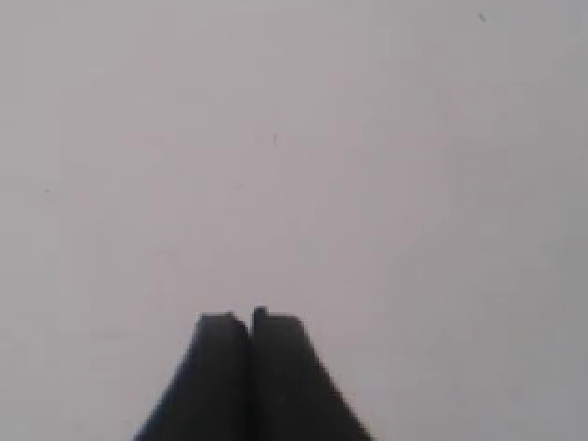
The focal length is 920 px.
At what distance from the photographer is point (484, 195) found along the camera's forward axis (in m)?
0.337

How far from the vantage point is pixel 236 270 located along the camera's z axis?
0.307 m

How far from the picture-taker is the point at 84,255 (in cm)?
30.9

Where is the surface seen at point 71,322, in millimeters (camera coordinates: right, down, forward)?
(-70, 32, 289)

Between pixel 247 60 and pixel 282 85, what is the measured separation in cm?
2.3

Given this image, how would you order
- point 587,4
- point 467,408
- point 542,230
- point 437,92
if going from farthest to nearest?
1. point 587,4
2. point 437,92
3. point 542,230
4. point 467,408

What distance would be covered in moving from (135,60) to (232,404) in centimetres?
31.5

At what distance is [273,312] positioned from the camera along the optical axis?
295 mm

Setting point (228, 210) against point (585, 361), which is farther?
point (228, 210)

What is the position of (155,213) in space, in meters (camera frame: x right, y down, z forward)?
(-0.049, -0.002, 0.324)

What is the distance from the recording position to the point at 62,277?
11.89 inches

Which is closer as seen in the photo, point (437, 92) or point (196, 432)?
point (196, 432)

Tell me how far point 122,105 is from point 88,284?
0.095 meters

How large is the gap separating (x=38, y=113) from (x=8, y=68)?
36mm

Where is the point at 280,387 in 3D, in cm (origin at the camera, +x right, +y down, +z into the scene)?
(-0.1, 1.7, 9.8)

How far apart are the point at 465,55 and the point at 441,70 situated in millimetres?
16

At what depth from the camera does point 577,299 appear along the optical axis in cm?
30.4

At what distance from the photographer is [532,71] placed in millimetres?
391

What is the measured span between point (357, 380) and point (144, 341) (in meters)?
0.066

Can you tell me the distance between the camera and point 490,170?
346 millimetres

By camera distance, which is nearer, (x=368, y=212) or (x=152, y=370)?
(x=152, y=370)

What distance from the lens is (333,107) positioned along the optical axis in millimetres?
370

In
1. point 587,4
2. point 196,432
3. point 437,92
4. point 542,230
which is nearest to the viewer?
point 196,432
